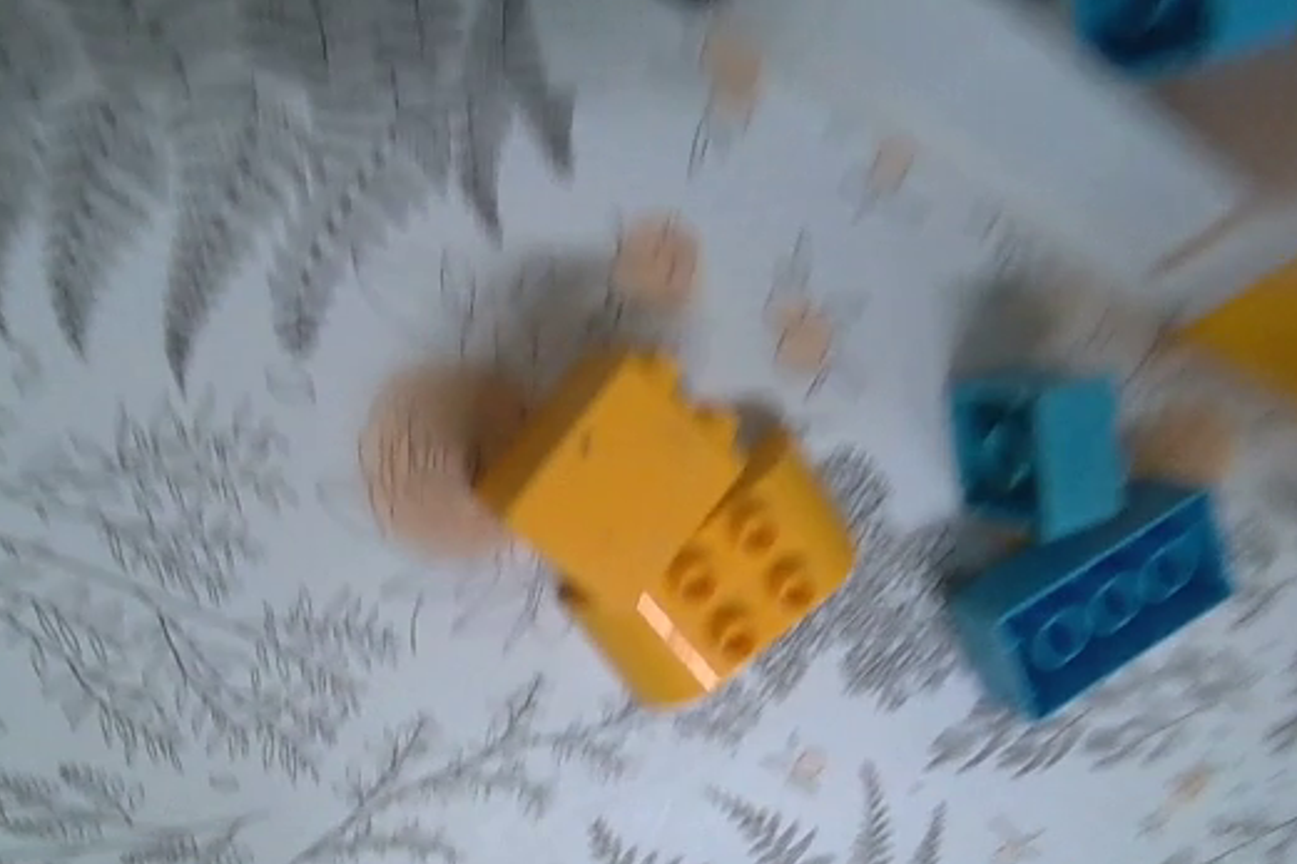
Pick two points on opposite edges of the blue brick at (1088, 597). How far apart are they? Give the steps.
Real size ≈ 6.6 cm
Edge pixels: (977, 667), (1214, 519)
Size in pixels = √((1214 - 977)² + (667 - 519)²) = 279 px
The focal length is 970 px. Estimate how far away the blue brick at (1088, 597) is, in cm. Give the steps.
Distance from the camera = focal length × real size / size in pixels = 970 × 6.6 / 279 = 22.9 cm
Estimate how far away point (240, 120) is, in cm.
17.5
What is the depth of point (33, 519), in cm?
18.3
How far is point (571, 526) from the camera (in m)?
0.178
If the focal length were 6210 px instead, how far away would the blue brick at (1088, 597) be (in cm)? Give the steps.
Distance from the camera = focal length × real size / size in pixels = 6210 × 6.6 / 279 = 146.9 cm
